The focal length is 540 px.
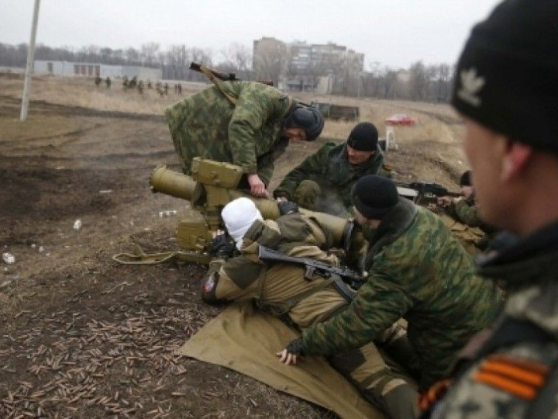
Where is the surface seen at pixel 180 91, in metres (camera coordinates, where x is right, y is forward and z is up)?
(-7.25, 40.09, 8.70)

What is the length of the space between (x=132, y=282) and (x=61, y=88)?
32544 millimetres

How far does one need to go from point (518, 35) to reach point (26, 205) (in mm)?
9408

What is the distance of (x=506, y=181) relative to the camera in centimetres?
93

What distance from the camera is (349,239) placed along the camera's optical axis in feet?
16.3

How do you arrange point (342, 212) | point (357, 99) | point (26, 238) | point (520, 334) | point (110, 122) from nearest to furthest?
point (520, 334) → point (342, 212) → point (26, 238) → point (110, 122) → point (357, 99)

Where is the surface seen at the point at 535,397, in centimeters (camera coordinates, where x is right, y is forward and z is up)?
(38, 77, -28)

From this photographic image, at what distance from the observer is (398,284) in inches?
127

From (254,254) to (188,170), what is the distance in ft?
6.70

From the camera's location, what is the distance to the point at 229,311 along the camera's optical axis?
14.2 ft

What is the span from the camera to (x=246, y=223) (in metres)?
4.36

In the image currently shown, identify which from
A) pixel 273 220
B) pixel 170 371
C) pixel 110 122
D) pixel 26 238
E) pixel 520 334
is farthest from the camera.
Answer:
pixel 110 122

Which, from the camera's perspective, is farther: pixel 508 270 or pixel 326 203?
pixel 326 203

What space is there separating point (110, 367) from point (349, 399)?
161cm

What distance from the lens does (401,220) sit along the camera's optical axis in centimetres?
330

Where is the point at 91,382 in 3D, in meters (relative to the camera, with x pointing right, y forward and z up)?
(-1.18, 3.47, -1.09)

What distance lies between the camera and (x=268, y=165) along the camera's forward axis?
18.6ft

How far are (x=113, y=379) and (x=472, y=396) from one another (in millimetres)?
3107

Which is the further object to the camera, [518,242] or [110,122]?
[110,122]

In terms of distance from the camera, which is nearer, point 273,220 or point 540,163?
point 540,163

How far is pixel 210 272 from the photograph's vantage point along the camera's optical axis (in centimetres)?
441

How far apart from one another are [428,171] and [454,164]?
2.16 meters

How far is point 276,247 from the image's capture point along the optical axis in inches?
163
